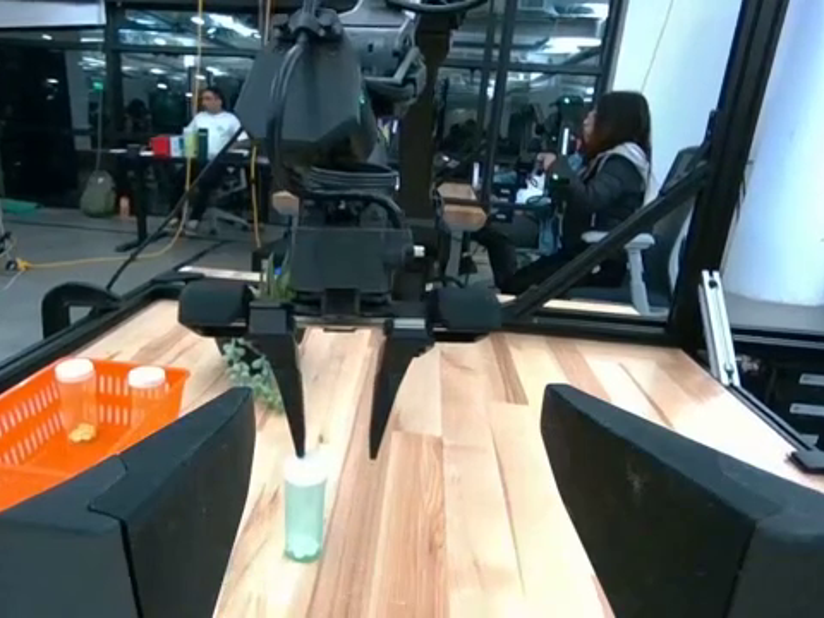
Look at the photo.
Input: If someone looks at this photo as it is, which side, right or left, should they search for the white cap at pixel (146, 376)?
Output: left
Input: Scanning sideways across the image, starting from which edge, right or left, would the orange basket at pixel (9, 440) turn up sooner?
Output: left
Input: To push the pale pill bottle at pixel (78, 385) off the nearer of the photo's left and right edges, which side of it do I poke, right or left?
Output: right
